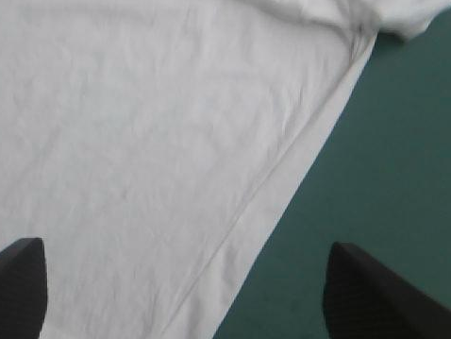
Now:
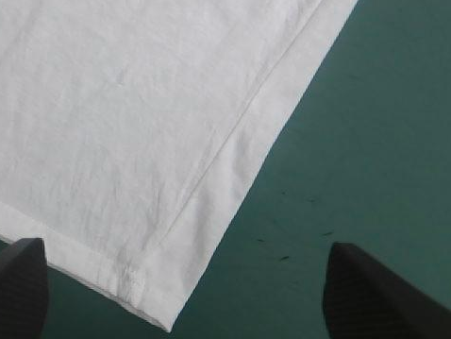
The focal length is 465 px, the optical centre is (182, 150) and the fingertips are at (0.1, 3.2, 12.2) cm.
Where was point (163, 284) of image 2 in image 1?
out of view
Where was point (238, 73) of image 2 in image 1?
[227, 193]
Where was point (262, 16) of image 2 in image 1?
[247, 146]
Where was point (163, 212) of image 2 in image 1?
[158, 315]
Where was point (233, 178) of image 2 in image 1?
[222, 286]
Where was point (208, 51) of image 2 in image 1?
[200, 174]
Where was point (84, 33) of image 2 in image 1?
[94, 156]
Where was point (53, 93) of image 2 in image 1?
[64, 207]
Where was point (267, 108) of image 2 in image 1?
[252, 224]
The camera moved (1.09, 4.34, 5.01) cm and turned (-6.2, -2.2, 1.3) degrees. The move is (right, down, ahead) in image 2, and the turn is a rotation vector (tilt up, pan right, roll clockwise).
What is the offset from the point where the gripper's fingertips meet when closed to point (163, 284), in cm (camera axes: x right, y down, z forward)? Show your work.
In image 1: out of view, so can't triangulate
Estimated depth ≈ 30.4 cm
Right of the camera = (x - centre x) × depth / focal length = (163 - 182) × 30.4 / 465 = -1.2 cm
Down from the camera = (y - centre y) × depth / focal length = (284 - 150) × 30.4 / 465 = 8.8 cm
Offset = (right, down, depth) - fingertips = (-1.2, 8.8, 30.4) - (0.1, 3.2, 12.2) = (-1.3, 5.6, 18.2) cm
Between the fingers? no
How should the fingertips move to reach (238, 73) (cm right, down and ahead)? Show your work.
In image 1: (227, 193)
Lens distortion: small
With the camera's turn undone = (227, 193) rotated by (6.2, 2.2, -1.3) degrees = (245, 141)
Disparity in y = 141 - 73 = 68 px
Pixels from centre = 141 - 150 = -9 px
Depth = (focal length × move down - pixels from centre × move ahead) / disparity = (465 × 4.34 - (-9) × 5.01) / 68 = (2018.1 - (-45.09)) / 68 = 2063.19 / 68 = 30.3 cm
Right of the camera = (x - centre x) × depth / focal length = (238 - 182) × 30.3 / 465 = 3.6 cm
Down from the camera = (y - centre y) × depth / focal length = (73 - 150) × 30.3 / 465 = -5.0 cm
Offset = (right, down, depth) - fingertips = (3.6, -5.0, 30.3) - (0.1, 3.2, 12.2) = (3.5, -8.2, 18.1) cm
Between the fingers? no
